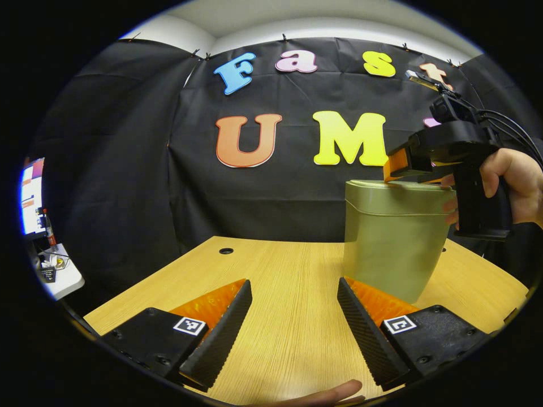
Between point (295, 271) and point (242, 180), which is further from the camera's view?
point (242, 180)

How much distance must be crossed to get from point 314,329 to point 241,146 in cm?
74.2

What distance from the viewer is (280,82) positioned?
2.204ft

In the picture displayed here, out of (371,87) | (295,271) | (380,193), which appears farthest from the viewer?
(371,87)

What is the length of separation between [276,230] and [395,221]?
1.765 ft

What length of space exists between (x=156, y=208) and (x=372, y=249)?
837 millimetres

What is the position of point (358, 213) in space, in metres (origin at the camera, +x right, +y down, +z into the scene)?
(0.133, 0.018, 0.252)

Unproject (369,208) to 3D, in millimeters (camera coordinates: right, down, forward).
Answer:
(139, 8, 233)

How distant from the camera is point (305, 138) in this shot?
68.0 cm

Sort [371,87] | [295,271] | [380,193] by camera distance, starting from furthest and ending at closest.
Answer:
[371,87], [295,271], [380,193]

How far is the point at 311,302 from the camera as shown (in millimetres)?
314

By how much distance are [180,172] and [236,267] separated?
576 millimetres

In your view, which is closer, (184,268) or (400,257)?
(400,257)

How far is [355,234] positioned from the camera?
0.273 m

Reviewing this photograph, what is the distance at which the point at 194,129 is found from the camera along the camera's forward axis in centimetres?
74.2

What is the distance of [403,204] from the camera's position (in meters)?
0.210

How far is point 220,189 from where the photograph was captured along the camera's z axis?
2.422ft

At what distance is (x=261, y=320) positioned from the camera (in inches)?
10.54

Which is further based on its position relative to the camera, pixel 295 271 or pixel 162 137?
pixel 162 137

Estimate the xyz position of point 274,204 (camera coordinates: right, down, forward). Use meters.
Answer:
(0.012, 0.004, 0.715)

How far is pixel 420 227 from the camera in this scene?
20.6cm

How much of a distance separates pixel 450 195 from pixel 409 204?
0.088 metres

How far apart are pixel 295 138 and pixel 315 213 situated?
14.07 inches
